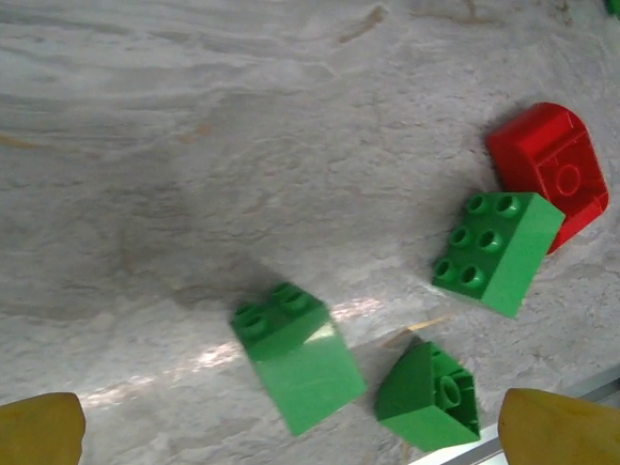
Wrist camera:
Side to side, the width of the green lego located at <293, 342> is about three centimetres.
Measured end to end, the green lego located at <293, 342> is approximately five centimetres.
The z-distance from the camera to the green lego located at <293, 342> is fourteen centimetres.
From where the picture was taken, the green brick located at <425, 405> is about sixteen centimetres away.
